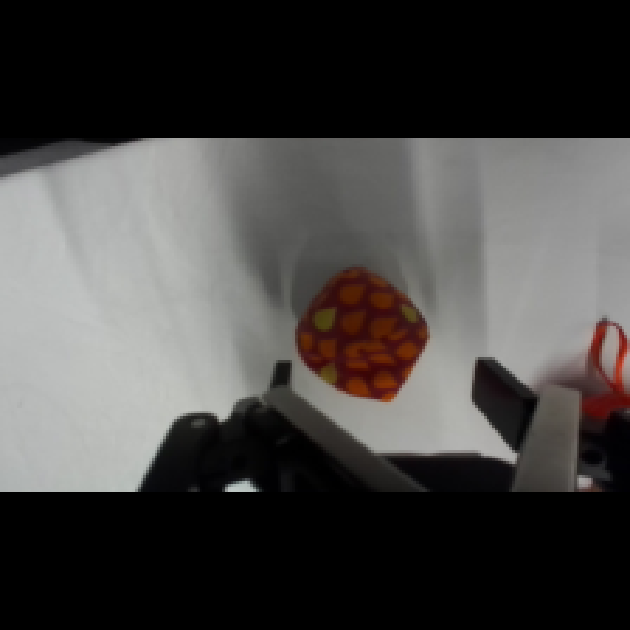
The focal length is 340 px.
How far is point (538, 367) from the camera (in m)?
0.22
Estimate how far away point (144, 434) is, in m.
0.24
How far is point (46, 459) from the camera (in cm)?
24.3
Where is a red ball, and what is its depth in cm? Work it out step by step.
Pixel: (364, 336)
Opposite edges: (311, 301), (412, 368)
Apparent size = sqrt((412 - 311)^2 + (368 - 301)^2) = 121 px
Real size: about 6.0 cm
Distance = focal length * real size / apparent size = 340 * 6.0 / 121 = 16.9 cm
